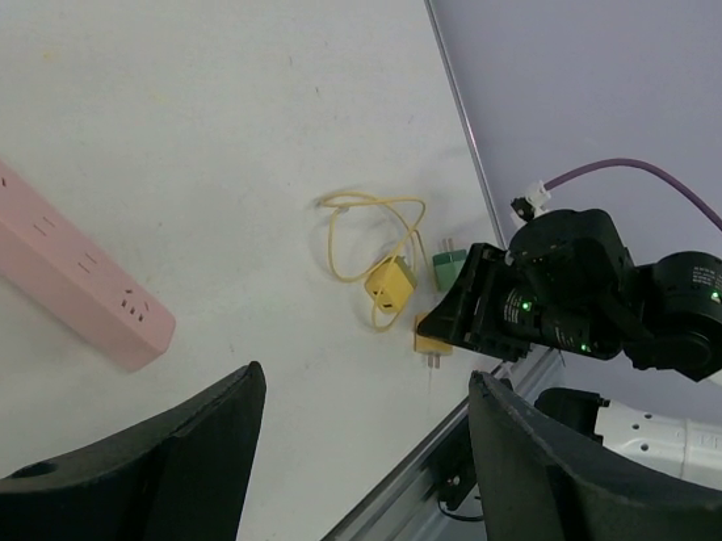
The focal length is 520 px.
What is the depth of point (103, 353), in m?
0.322
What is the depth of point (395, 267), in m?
0.513
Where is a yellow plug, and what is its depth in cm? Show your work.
Pixel: (391, 282)
Edge pixels: (379, 267), (405, 303)
Size in pixels = sqrt((405 - 379)^2 + (303 - 267)^2) = 44 px
Physical size: about 4.5 cm
Depth = focal length * physical size / size in pixels = 520 * 4.5 / 44 = 53.2 cm
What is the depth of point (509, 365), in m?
0.718
